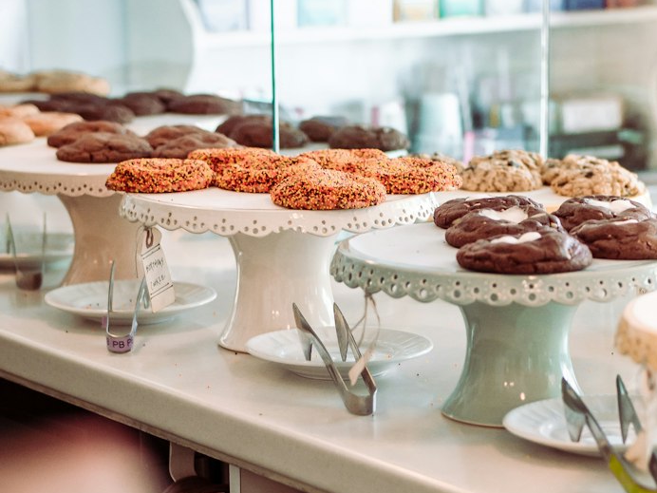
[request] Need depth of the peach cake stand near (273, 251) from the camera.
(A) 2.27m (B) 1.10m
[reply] A
